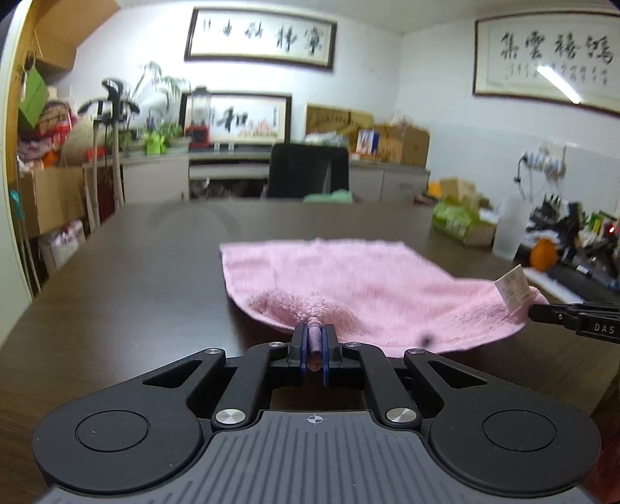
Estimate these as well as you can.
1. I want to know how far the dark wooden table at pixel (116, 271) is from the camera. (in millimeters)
325 mm
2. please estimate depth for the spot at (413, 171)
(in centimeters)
191.2 cm
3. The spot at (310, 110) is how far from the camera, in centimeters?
205.2 cm
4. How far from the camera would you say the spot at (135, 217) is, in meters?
0.536 m
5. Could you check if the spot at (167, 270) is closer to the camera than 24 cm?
No
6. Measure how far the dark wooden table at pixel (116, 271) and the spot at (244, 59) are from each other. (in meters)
2.110 m
